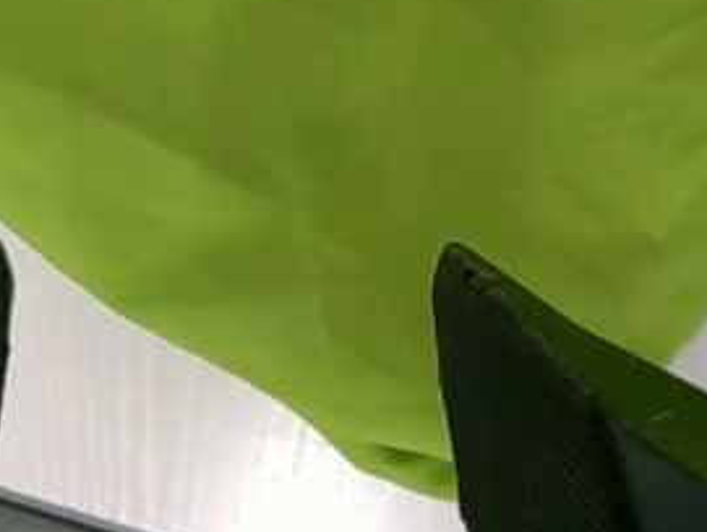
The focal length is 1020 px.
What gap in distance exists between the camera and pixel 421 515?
27.5cm

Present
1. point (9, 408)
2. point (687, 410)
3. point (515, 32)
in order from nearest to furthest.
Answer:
1. point (687, 410)
2. point (515, 32)
3. point (9, 408)

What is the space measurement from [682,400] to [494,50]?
0.414 ft

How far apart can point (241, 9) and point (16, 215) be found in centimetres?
8.3

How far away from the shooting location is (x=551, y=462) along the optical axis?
0.335 feet

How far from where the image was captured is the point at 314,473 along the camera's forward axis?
0.28 metres

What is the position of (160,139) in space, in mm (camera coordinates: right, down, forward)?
(-45, -29, 229)

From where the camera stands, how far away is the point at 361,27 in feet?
0.70

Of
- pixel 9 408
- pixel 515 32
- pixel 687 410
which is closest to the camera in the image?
pixel 687 410

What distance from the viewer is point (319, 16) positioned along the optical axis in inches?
8.40

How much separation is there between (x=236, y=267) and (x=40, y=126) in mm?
58

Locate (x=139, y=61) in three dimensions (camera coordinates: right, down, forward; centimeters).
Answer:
(-4.9, -4.6, 22.2)

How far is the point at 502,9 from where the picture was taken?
207mm

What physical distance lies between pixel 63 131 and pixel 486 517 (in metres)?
0.15

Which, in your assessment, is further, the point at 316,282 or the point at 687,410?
the point at 316,282

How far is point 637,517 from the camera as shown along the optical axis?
0.08 metres

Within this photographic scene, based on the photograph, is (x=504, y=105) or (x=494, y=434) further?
(x=504, y=105)

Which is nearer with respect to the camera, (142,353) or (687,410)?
(687,410)

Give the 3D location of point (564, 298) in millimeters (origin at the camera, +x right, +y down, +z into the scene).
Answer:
(45, 7, 232)

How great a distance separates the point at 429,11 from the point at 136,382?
5.04 inches

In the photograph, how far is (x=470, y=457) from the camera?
0.13m

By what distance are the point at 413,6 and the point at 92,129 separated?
3.10 inches

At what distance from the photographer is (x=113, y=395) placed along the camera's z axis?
0.28 meters
